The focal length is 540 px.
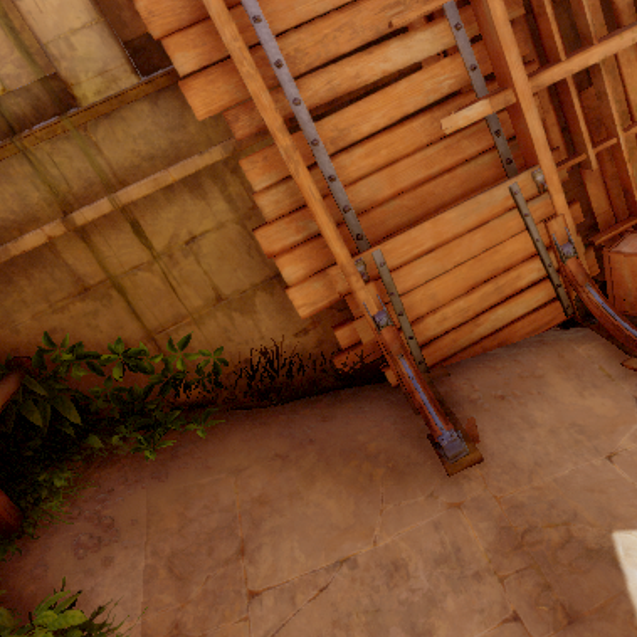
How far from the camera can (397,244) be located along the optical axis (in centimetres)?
460

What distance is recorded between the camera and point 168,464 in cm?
477

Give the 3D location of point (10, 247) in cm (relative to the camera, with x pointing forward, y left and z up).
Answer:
(459, 233, 58)

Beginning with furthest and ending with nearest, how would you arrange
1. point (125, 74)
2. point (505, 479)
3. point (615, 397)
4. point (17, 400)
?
point (17, 400)
point (125, 74)
point (615, 397)
point (505, 479)

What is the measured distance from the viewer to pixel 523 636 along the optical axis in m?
2.80

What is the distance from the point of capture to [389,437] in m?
4.45

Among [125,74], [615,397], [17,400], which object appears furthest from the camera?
[17,400]

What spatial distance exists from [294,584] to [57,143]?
3.65 metres

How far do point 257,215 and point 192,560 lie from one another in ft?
8.76

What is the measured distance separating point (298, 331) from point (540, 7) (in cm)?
363

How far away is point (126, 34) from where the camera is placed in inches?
169

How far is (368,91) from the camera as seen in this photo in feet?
14.8

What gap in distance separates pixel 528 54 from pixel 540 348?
8.85 ft

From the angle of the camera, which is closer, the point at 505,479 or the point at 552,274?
the point at 505,479

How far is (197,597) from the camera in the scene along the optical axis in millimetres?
3740

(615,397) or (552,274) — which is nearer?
(615,397)

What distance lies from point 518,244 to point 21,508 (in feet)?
14.8

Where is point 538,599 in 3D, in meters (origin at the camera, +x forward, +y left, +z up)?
(2.90, -1.20, -1.51)

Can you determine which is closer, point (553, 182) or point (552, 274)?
point (553, 182)

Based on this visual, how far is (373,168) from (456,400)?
2124 millimetres

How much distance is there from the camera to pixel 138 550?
13.6ft

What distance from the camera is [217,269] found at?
195 inches

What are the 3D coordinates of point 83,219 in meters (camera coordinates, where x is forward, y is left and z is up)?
(4.56, 1.82, 0.81)
